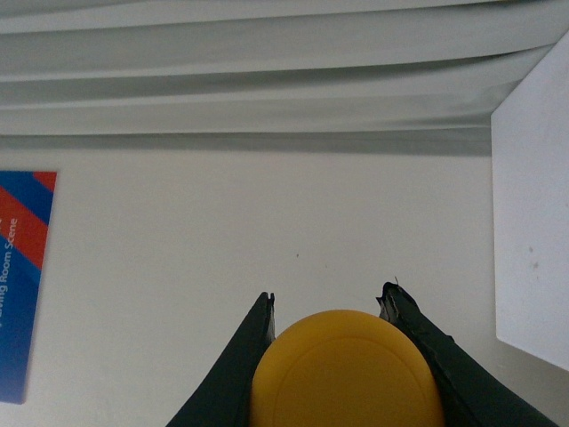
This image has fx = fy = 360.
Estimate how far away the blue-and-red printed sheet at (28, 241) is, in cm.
90.6
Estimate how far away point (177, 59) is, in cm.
52.3
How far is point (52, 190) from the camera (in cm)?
90.2
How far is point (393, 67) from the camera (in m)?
0.56
